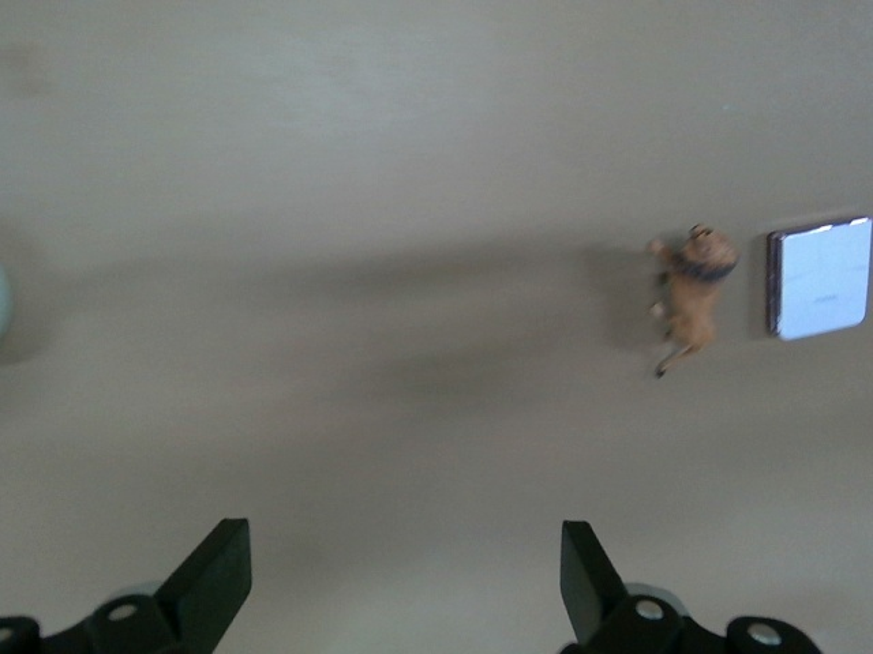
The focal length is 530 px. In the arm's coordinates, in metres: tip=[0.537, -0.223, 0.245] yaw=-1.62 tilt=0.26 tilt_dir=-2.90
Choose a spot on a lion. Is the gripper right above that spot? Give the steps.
Lion: at (693, 293)
Spot straight below the gripper: (401, 307)
Offset right in the image ~ 0.206 m
Offset up in the image ~ 0.015 m
Image right, in the arm's axes = (cos(yaw), sin(yaw)) = (cos(-1.62), sin(-1.62)) = (-0.049, -0.999)
Image up, in the arm's axes = (-sin(yaw), cos(yaw)) = (0.999, -0.049)
Move = offset right * image right + offset up * image up = 0.206 * (-0.049, -0.999) + 0.015 * (0.999, -0.049) = (0.005, -0.207) m
Target = tip + move = (0.537, -0.223) + (0.005, -0.207) = (0.542, -0.430) m
Distance to move = sqrt(0.005**2 + (-0.207)**2) = 0.207 m
Lined up (within 0.02 m)? 0.207 >= 0.02, so no
